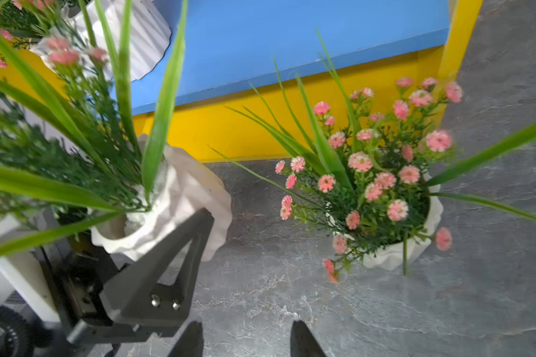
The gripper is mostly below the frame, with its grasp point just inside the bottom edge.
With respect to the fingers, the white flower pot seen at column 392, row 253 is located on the right.
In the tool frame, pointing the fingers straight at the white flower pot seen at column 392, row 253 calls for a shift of 11.3 cm to the right and 2.8 cm down.
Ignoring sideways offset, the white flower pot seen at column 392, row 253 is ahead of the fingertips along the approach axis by 8.6 cm.
